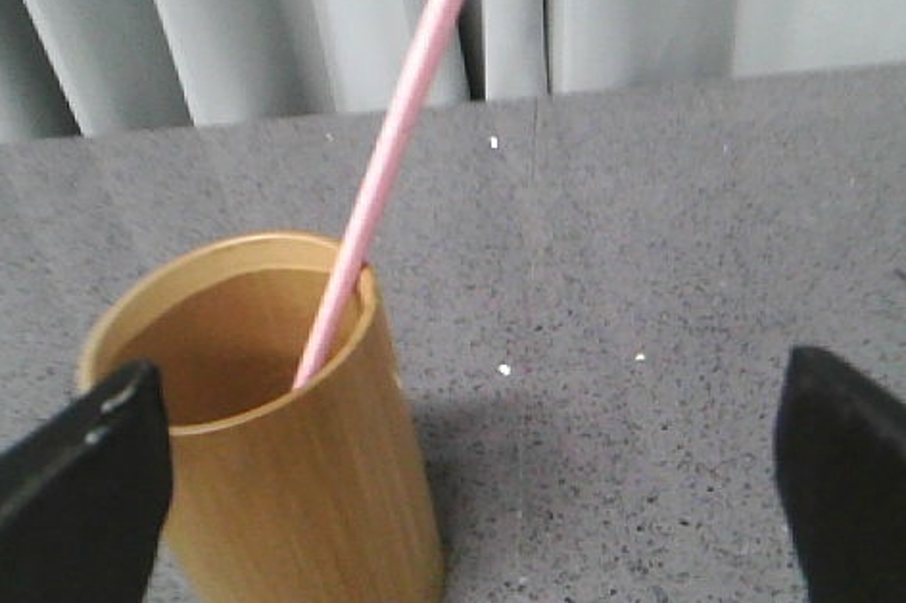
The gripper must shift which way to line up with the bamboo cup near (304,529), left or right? left
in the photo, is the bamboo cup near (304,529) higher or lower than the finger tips lower
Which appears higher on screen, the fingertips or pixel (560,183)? pixel (560,183)
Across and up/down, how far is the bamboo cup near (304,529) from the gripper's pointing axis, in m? 0.048m to the left / 0.109m down
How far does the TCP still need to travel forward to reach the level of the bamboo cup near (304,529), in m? about 0.105m
